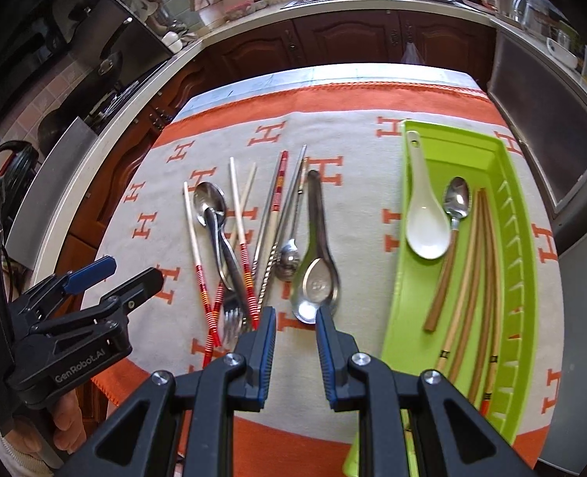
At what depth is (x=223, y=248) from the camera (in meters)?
0.238

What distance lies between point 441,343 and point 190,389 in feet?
0.568

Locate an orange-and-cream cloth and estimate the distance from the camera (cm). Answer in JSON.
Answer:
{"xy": [353, 139], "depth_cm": 26.7}

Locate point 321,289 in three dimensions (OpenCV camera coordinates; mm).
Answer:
(23, 43, 195)

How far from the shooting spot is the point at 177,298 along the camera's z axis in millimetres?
235

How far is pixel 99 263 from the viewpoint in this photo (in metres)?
0.163

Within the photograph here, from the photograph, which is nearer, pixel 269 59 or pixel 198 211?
pixel 198 211

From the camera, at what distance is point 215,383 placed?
63 mm

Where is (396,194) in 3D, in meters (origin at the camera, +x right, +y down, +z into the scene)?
(0.101, -0.044, 0.218)

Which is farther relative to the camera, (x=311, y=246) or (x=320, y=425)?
(x=311, y=246)

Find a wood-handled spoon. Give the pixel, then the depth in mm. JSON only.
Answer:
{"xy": [456, 201], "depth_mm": 179}

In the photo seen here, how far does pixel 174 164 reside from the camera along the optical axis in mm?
360

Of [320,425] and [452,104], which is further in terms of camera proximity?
[452,104]

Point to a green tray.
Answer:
(524,233)

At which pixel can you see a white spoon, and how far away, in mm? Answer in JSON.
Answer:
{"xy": [425, 225], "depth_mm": 183}

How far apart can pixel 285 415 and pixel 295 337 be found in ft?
0.222

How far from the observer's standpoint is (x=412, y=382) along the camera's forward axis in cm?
6.6

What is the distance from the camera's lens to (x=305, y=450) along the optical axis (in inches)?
5.26

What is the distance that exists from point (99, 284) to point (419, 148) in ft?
1.567

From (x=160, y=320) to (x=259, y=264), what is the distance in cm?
13.5

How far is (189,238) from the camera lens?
268 mm
